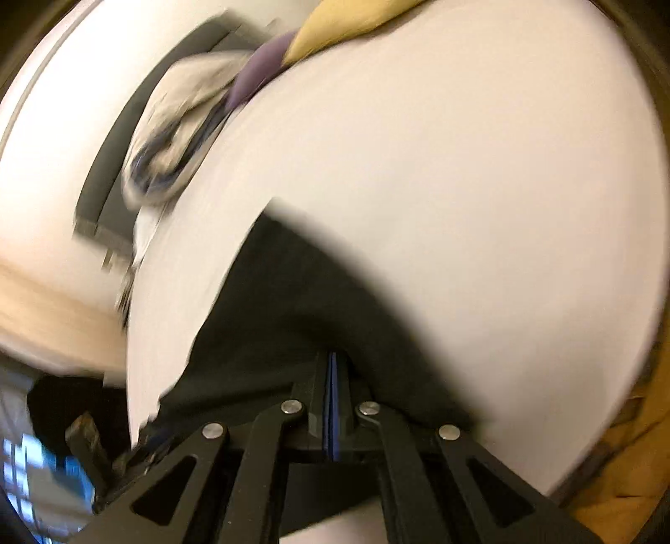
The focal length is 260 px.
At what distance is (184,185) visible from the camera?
88.9cm

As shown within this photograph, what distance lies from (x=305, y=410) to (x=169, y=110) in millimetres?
1308

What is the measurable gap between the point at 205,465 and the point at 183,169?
1.141 m

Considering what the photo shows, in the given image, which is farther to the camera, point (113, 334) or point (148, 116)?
point (113, 334)

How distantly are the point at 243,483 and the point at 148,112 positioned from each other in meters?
1.439

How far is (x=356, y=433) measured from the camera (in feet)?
0.235

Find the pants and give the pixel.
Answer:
(292,301)

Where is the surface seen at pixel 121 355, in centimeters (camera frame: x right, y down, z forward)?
(-165.8, 48.3, 146.5)

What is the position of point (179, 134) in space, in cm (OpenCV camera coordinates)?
(-67.9, -69.3, 82.1)

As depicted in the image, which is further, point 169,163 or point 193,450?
point 169,163

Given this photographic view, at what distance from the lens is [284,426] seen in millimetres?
71

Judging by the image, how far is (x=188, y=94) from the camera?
30.91 inches

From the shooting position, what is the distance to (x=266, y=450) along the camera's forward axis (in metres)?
0.059

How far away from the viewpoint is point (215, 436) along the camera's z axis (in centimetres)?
6.2

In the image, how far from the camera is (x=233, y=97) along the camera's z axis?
0.724 meters

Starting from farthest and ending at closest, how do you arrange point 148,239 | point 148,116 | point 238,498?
point 148,239 → point 148,116 → point 238,498

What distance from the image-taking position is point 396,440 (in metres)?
0.064

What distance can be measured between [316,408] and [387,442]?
0.027 metres
